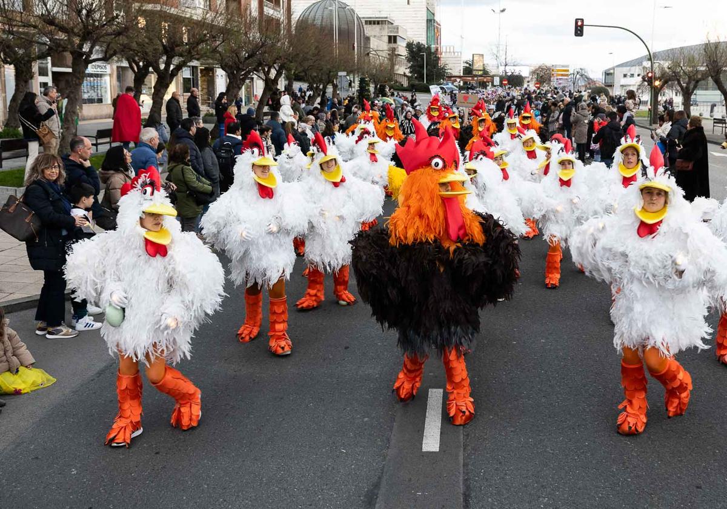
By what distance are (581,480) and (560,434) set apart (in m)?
0.65

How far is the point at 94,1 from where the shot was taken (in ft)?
49.4

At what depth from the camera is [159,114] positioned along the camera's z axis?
862 inches

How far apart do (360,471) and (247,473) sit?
71 centimetres

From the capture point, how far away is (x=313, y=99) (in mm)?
39000

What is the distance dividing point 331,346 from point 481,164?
3.27 m

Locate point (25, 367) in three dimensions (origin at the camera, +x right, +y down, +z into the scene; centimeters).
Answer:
(-284, 95, 629)

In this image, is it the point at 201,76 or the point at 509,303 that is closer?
the point at 509,303

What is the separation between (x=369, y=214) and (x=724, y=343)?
3.82 metres

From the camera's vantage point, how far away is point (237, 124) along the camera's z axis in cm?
1248

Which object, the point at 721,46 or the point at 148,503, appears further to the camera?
the point at 721,46

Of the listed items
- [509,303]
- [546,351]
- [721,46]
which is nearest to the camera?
[546,351]

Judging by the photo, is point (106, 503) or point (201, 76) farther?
point (201, 76)

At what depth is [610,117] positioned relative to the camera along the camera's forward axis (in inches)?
708

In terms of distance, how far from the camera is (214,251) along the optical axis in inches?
447

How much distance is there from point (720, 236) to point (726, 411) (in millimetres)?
1568

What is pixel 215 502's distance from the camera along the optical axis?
438 cm

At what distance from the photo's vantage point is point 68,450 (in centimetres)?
511

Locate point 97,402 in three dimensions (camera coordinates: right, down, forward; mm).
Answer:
(-2125, 1177, 5973)

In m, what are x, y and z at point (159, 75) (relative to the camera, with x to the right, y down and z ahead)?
(-6.32, -5.55, 23.19)

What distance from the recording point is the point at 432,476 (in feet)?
15.2

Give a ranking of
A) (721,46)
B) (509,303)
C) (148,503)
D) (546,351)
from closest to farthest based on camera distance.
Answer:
(148,503) → (546,351) → (509,303) → (721,46)

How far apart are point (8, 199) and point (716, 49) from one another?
45.8m
